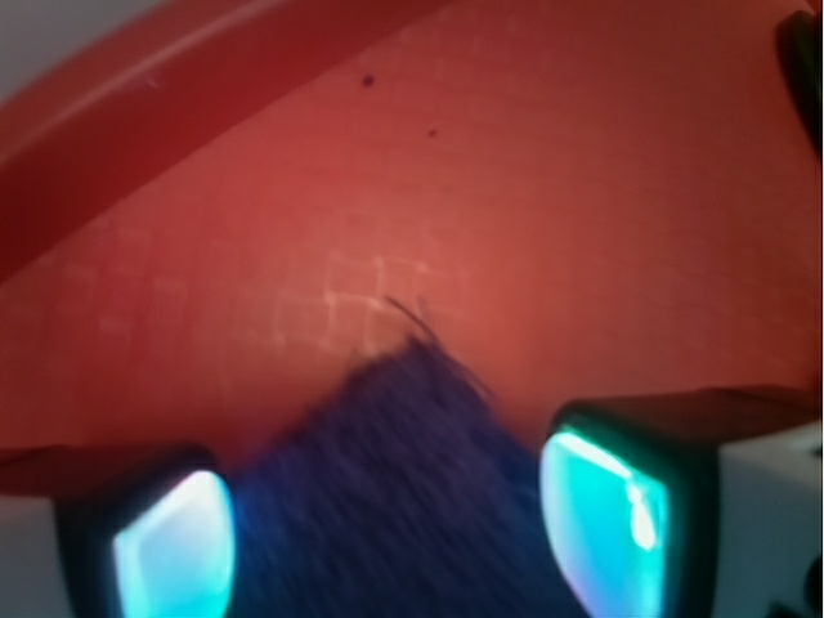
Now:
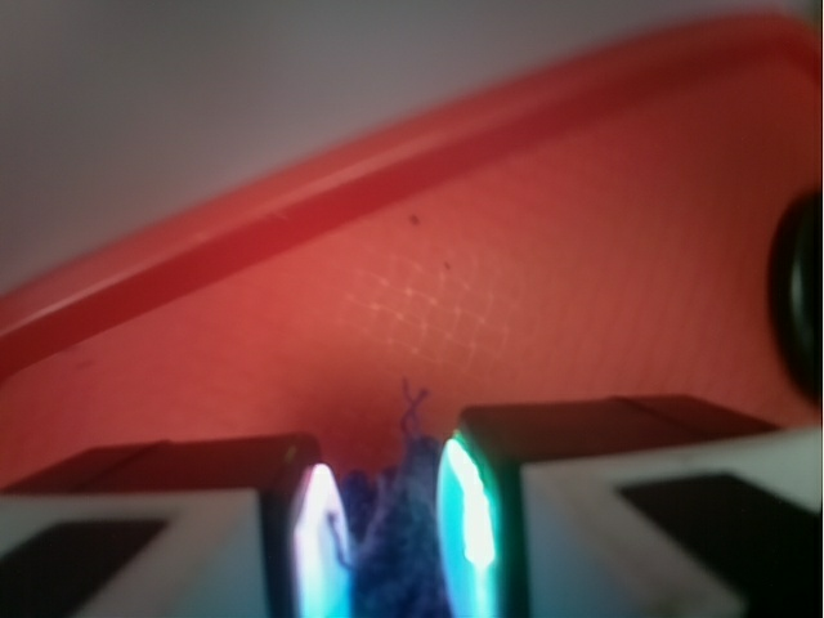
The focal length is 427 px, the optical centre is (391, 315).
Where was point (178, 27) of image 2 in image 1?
out of view
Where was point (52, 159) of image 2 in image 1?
out of view
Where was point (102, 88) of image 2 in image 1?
out of view
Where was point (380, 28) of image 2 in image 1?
out of view
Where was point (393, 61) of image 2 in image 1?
out of view
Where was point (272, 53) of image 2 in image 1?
out of view
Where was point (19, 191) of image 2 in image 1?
out of view
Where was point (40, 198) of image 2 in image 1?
out of view
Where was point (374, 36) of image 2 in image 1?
out of view
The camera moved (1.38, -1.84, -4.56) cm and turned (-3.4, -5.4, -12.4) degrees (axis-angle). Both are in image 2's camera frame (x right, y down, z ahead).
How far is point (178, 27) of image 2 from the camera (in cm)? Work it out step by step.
In image 1: out of view, so can't triangulate
Estimated depth ≈ 13.2 cm
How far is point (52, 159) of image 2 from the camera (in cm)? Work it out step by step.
In image 1: out of view, so can't triangulate
Estimated depth ≈ 13.1 cm
